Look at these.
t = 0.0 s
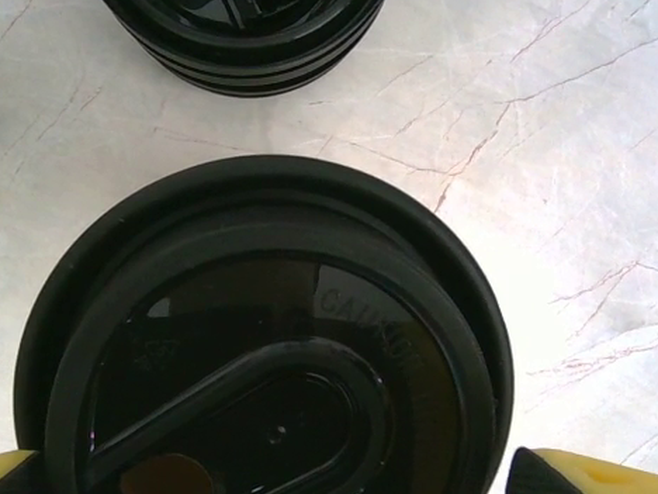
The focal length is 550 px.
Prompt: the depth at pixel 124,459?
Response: 8.5 centimeters.

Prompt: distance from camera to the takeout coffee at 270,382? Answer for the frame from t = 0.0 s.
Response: 9.1 centimeters.

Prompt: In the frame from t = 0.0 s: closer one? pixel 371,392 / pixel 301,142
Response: Pixel 371,392.

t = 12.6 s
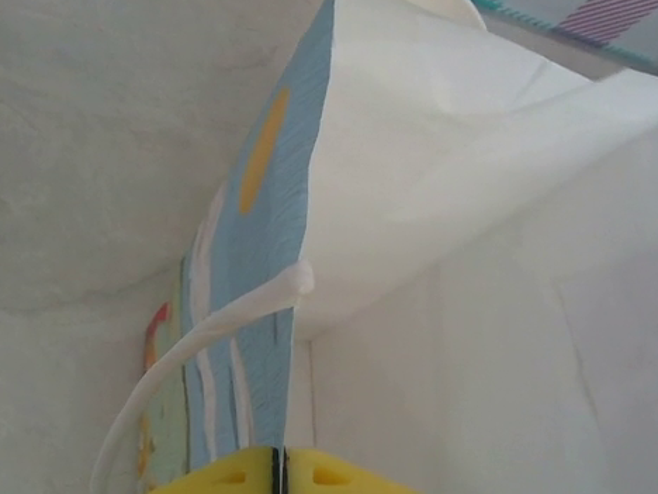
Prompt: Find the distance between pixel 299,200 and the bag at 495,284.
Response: 14.5 centimeters.

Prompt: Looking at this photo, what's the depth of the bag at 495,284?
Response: 22.5 centimeters.

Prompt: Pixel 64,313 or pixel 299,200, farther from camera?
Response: Pixel 64,313.

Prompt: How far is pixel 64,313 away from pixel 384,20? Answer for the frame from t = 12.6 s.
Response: 26.7 centimeters.

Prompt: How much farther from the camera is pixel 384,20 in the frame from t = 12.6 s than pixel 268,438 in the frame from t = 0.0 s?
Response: 3.4 centimeters.

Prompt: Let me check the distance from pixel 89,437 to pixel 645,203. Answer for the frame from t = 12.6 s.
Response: 28.8 centimeters.

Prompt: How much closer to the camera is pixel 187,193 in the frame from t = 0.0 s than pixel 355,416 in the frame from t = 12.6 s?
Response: 20.7 centimeters.

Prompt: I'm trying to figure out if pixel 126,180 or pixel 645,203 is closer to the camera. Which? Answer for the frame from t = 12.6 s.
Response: Pixel 645,203.

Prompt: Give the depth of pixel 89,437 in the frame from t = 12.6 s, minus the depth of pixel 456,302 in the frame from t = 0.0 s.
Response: 19.2 centimeters.

